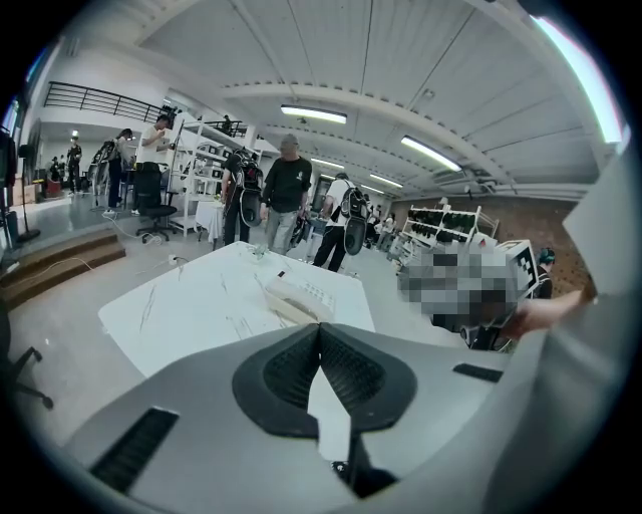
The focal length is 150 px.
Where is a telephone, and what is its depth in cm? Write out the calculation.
Location: (291, 295)
Opposite edges: (268, 283), (332, 319)
Span in the image = sqrt((332 - 268)**2 + (319 - 283)**2) = 73 px
Actual span ~ 20.0 cm
Distance from the camera = focal length * actual span / span in the image = 150 * 20.0 / 73 = 41.1 cm
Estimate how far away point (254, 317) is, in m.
0.366
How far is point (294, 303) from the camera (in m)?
0.392
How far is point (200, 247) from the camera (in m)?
1.899
